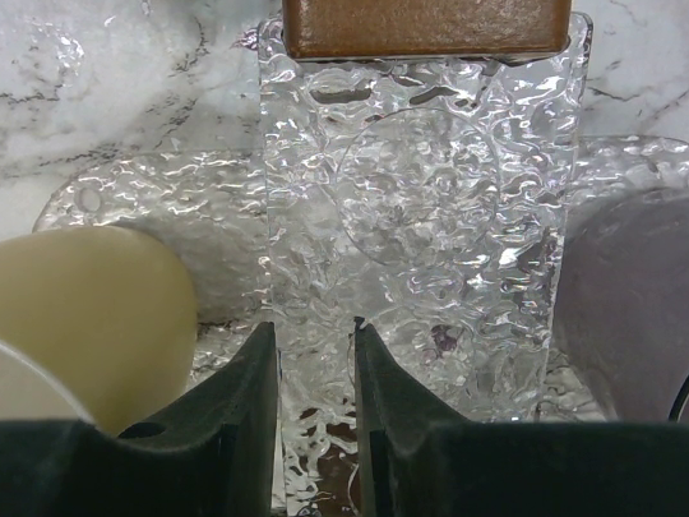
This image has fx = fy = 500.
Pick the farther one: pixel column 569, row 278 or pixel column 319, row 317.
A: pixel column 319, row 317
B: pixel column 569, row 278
B
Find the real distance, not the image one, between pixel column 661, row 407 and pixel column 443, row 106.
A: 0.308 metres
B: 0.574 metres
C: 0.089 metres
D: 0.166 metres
C
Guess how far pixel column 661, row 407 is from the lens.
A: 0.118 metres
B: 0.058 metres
A
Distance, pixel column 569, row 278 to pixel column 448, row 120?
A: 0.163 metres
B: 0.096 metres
B
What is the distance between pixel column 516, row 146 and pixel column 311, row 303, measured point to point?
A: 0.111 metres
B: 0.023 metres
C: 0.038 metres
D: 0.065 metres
D
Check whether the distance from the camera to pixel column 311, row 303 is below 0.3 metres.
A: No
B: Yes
B
